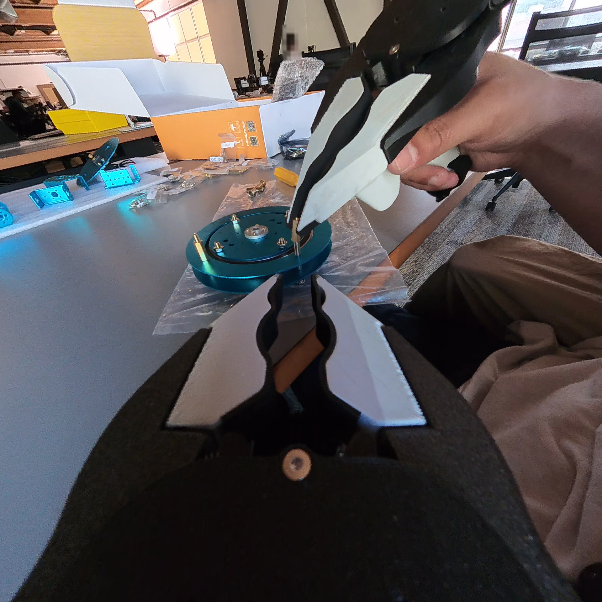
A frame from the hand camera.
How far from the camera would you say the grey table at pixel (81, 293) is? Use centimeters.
22.0 centimeters, roughly.
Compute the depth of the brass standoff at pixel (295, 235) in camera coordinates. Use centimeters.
Looks like 17.1 centimeters.
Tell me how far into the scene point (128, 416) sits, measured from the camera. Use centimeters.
Approximately 6.4 centimeters.
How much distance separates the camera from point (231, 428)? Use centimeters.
Depth: 6.4 centimeters.
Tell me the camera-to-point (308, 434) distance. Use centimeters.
12.9 centimeters or so.
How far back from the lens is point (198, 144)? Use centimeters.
Somewhere near 55.0 centimeters.
